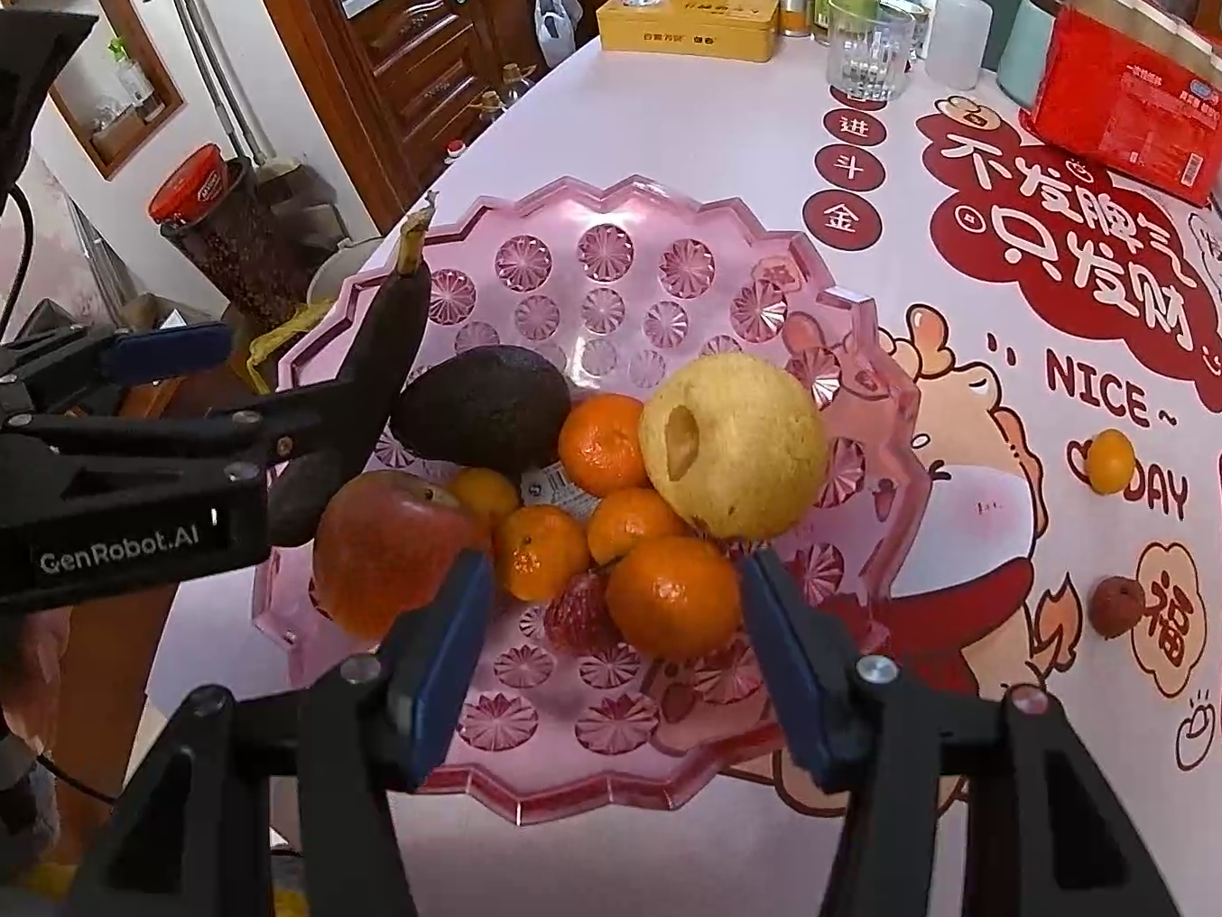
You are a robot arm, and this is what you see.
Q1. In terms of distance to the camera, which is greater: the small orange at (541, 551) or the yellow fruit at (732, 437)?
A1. The small orange sits farther back.

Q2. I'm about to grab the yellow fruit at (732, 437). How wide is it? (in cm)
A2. That'd be about 6.7 cm.

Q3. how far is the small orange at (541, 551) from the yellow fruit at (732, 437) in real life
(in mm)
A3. Roughly 87 mm in a straight line.

